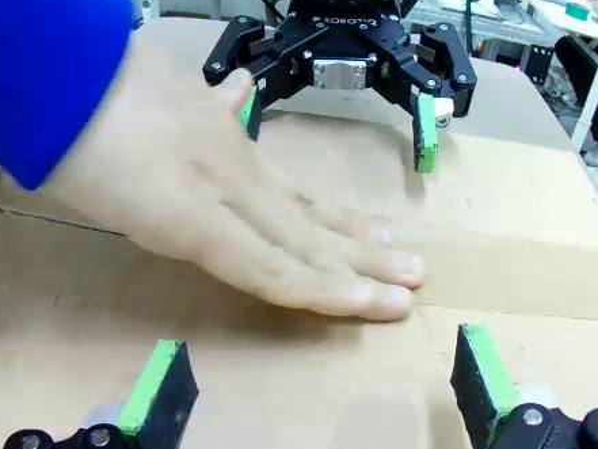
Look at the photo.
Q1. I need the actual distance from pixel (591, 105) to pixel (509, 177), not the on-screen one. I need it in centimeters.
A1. I get 170.9 cm.

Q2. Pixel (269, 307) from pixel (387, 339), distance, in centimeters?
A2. About 4.7 cm.

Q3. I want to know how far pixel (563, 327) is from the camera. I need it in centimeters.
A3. I'd say 17.9 cm.

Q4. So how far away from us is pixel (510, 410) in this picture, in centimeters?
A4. Roughly 9.9 cm.

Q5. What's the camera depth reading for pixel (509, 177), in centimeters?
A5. Pixel (509, 177) sits about 26.5 cm away.

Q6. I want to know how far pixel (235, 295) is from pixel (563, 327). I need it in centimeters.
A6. Best guess: 13.3 cm.

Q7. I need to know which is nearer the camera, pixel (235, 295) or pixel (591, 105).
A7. Looks like pixel (235, 295).

